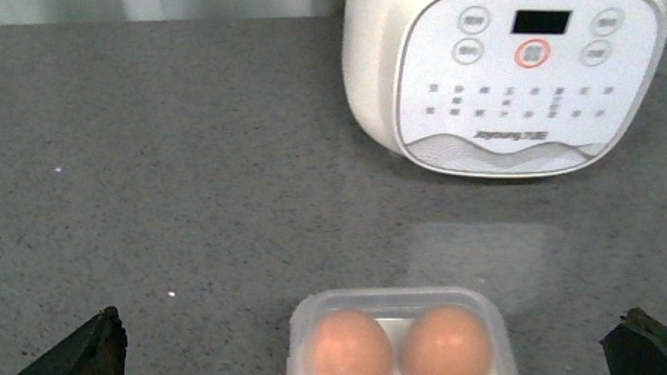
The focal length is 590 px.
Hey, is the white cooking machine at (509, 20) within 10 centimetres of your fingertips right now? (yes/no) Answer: no
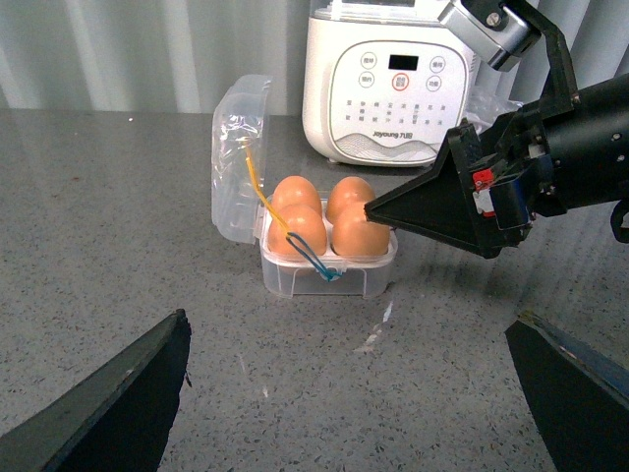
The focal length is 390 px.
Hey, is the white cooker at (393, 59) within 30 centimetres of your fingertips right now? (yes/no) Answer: no
